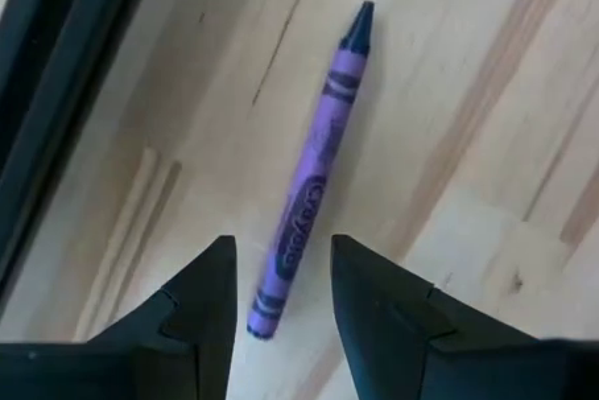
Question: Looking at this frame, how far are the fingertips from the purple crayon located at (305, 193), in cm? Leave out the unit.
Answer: 2

